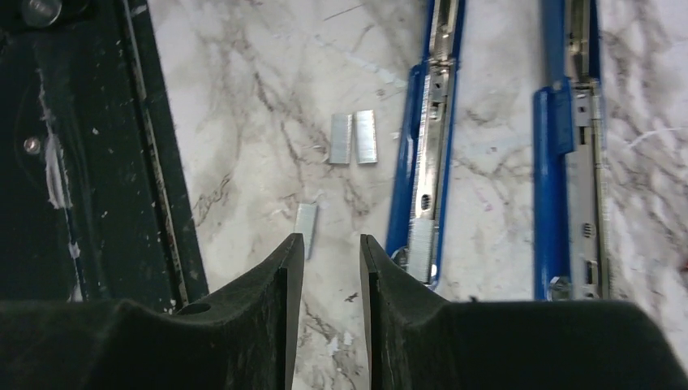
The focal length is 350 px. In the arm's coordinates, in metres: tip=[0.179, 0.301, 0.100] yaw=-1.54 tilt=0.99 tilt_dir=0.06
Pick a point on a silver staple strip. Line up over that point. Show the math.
Silver staple strip: at (340, 137)
Where the gripper would land: (344, 240)
Error right in the image: about -0.002 m
Error up in the image: about 0.067 m
Image right, in the arm's axes = (cos(yaw), sin(yaw)) = (cos(-1.54), sin(-1.54)) = (0.031, -1.000)
Image up, in the arm's axes = (-sin(yaw), cos(yaw)) = (1.000, 0.031)
Move = error right * image right + error up * image up = -0.002 * (0.031, -1.000) + 0.067 * (1.000, 0.031) = (0.067, 0.004) m
Goal = tip + move = (0.179, 0.301) + (0.067, 0.004) = (0.246, 0.305) m
Length of the move = sqrt(0.067^2 + 0.004^2) = 0.067 m
Lined up to begin with (within 0.02 m)? 0.067 >= 0.02, so no
